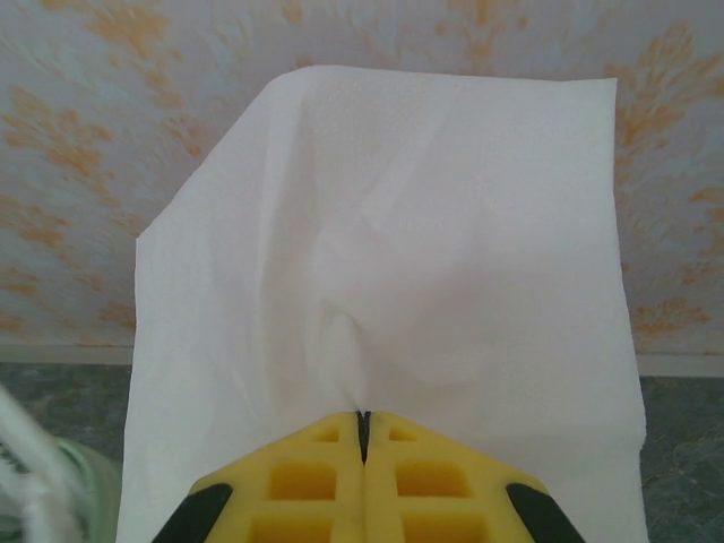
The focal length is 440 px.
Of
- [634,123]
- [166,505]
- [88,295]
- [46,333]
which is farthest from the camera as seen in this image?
[46,333]

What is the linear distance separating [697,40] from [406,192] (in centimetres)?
12.7

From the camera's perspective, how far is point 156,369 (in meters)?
0.15

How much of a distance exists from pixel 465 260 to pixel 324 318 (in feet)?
0.17

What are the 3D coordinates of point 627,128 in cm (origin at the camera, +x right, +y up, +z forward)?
(11.8, 6.3, 19.9)

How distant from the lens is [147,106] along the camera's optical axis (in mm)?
211

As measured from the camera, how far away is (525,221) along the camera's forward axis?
5.88 inches

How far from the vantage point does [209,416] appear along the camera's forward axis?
5.48 inches

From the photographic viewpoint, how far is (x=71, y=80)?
0.20 metres

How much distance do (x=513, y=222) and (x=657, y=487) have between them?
10.17 inches

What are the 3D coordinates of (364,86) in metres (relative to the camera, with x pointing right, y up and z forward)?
(-0.001, 0.063, 0.153)

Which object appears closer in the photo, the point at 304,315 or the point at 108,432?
the point at 304,315

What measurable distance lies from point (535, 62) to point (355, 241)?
107 mm

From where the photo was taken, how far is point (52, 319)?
40.2 cm

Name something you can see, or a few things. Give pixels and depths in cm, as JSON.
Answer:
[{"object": "thin white napkin", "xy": [385, 260], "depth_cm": 15.2}]

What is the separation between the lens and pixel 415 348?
146 millimetres

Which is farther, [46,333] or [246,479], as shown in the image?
[46,333]

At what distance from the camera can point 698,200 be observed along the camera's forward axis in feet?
0.75
